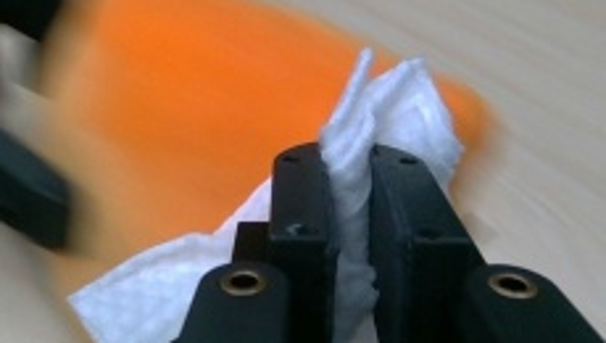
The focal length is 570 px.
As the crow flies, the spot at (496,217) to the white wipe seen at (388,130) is 152 millimetres.
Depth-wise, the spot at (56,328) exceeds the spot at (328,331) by 148 millimetres.
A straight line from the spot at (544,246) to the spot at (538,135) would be 66 millimetres long.
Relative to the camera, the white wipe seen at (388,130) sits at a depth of 114 millimetres.
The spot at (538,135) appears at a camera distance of 279 millimetres.
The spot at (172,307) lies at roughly 95 millimetres from the camera.
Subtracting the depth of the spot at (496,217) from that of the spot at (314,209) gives -168 millimetres.
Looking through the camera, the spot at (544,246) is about 237 millimetres away.
